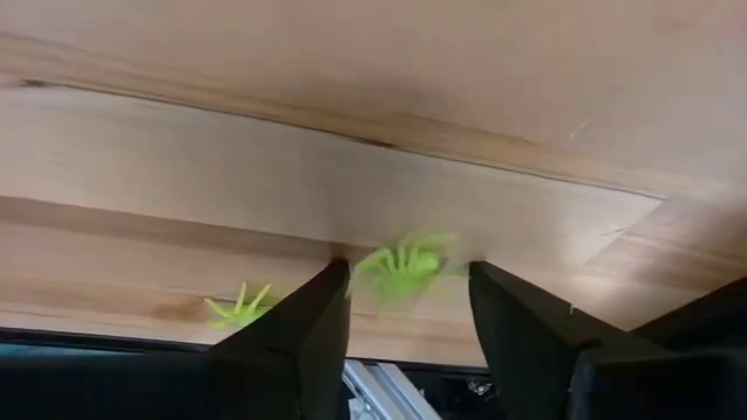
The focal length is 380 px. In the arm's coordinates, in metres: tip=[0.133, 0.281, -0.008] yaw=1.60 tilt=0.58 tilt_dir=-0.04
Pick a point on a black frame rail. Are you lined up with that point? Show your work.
Black frame rail: pixel (448, 383)
Going straight down, the gripper lands at: (417, 273)
Gap right in the image ≈ 0.024 m
Gap up in the image ≈ -0.109 m
Image right, in the arm's axes = (cos(yaw), sin(yaw)) = (cos(1.60), sin(1.60)) = (-0.029, 1.000)
Image up, in the arm's axes = (-sin(yaw), cos(yaw)) = (-1.000, -0.029)
Move = gap right × image right + gap up × image up = 0.024 × (-0.029, 1.000) + (-0.109) × (-1.000, -0.029) = (0.108, 0.027) m
Target = tip + move = (0.133, 0.281) + (0.108, 0.027) = (0.241, 0.308) m
Distance to move = √(0.108² + 0.027²) = 0.111 m
Lined up (within 0.02 m)? 0.111 ≥ 0.02, so no
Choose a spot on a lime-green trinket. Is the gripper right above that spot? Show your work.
Lime-green trinket: pixel (411, 259)
Going straight down, the gripper lands at: (417, 273)
Gap right in the image ≈ -0.003 m
Gap up in the image ≈ 0.007 m
Image right, in the arm's axes = (cos(yaw), sin(yaw)) = (cos(1.60), sin(1.60)) = (-0.029, 1.000)
Image up, in the arm's axes = (-sin(yaw), cos(yaw)) = (-1.000, -0.029)
Move = gap right × image right + gap up × image up = -0.003 × (-0.029, 1.000) + 0.007 × (-1.000, -0.029) = (-0.007, -0.003) m
Target = tip + move = (0.133, 0.281) + (-0.007, -0.003) = (0.126, 0.278) m
Distance to move = √((-0.007)² + (-0.003)²) = 0.008 m
Lined up (within 0.02 m)? 0.008 < 0.02, so yes
